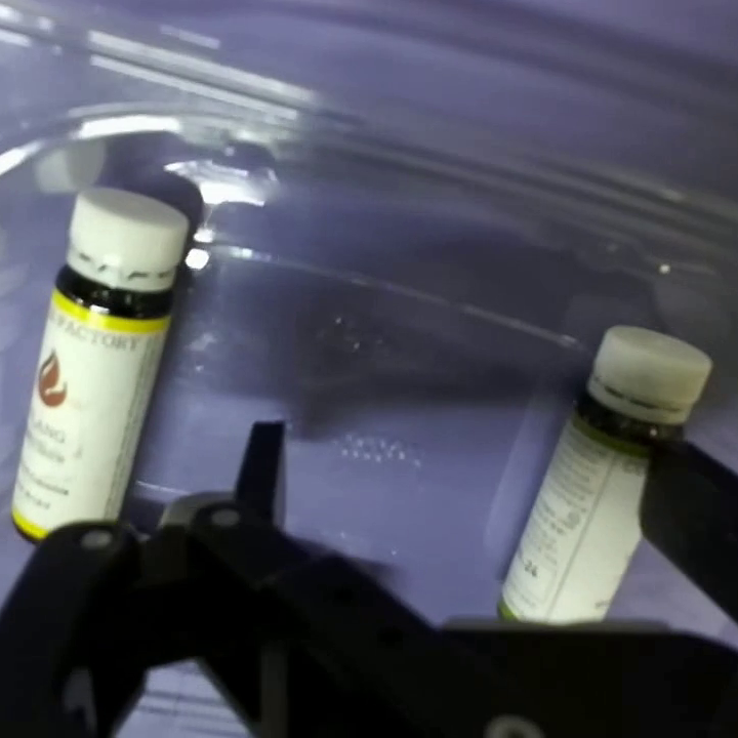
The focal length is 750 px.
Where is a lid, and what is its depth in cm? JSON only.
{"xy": [128, 229], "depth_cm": 14.5}
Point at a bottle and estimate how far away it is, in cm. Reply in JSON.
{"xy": [579, 541], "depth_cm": 16.3}
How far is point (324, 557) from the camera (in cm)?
10.0
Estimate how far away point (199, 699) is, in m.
0.217
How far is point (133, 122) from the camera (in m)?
0.154
